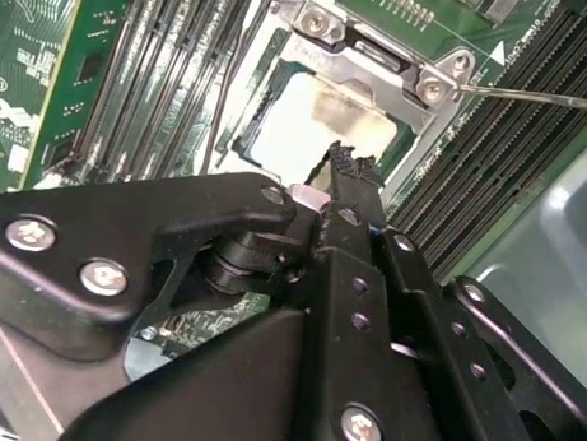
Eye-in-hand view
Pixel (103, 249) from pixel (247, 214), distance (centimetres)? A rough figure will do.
I'd say 3 cm.
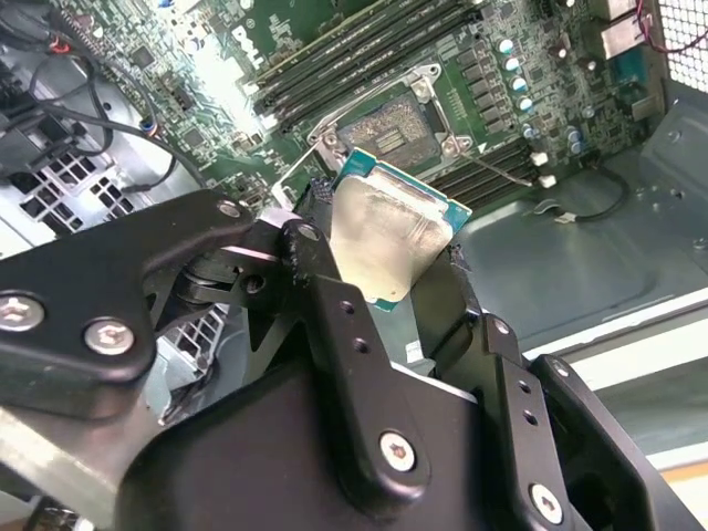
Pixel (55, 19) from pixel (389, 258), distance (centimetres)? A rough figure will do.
I'd say 27 cm.
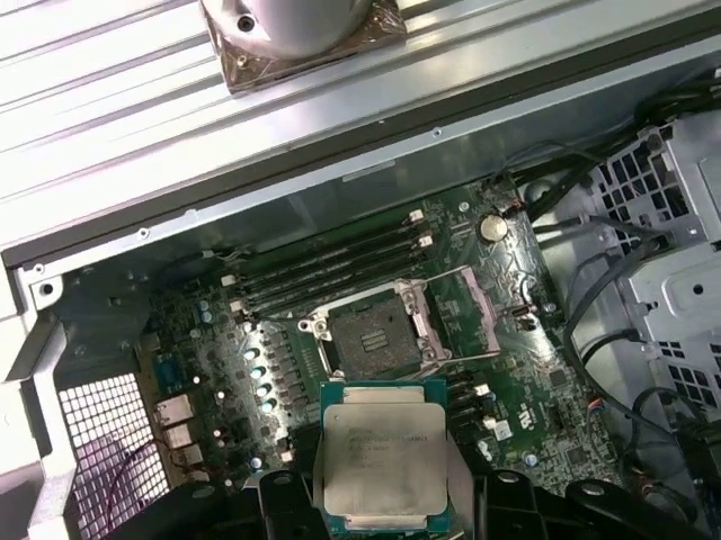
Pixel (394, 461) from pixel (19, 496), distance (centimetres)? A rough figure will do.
I'd say 24 cm.
